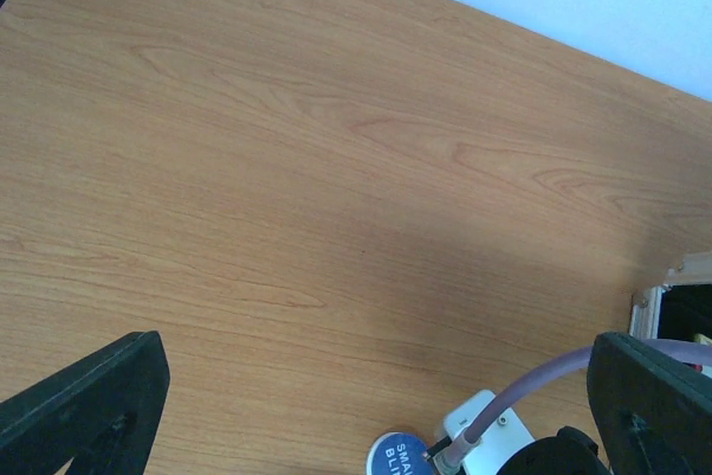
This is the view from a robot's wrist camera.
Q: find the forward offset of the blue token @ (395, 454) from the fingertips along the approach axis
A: 156 mm.
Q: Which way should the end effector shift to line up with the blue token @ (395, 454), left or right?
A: Right.
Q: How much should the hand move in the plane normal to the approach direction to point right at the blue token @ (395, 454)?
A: Right: 14 mm and down: 247 mm.
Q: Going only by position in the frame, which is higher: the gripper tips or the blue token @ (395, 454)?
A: The gripper tips.
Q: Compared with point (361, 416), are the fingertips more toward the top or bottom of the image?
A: Top.
